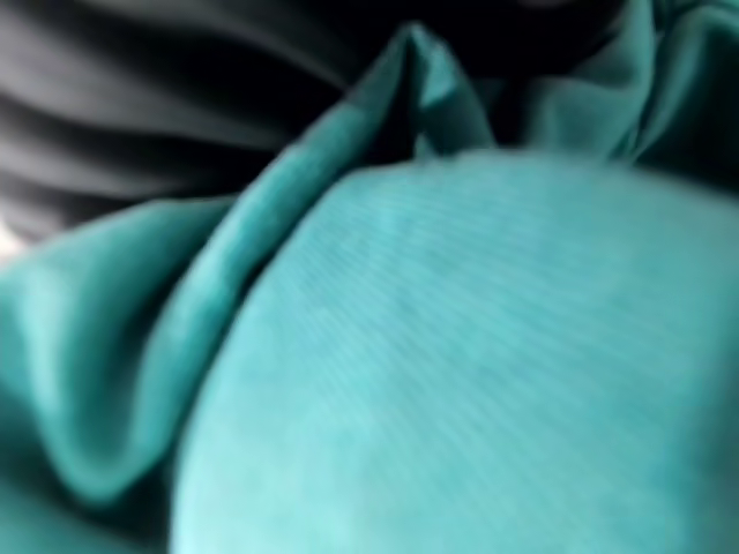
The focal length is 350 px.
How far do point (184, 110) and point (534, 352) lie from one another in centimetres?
7.0

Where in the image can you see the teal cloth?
(461,347)

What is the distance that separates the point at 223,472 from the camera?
0.049 metres

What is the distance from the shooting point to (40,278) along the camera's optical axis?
0.162 ft

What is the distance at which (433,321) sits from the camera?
4.5cm

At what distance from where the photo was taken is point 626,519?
0.035 metres

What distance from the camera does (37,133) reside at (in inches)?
2.49

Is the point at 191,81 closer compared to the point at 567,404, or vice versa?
the point at 567,404

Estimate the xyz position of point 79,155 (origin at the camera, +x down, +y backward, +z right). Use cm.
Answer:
(-2.5, -6.5, -5.3)

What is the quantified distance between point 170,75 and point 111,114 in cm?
1.3

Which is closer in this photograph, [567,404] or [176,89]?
[567,404]

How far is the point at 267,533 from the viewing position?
0.046 metres

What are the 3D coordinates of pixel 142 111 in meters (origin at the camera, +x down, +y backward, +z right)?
(-0.032, -0.063, -0.039)

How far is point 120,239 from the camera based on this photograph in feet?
0.172

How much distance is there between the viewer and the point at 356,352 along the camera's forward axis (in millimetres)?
47

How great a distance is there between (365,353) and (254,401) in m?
0.018
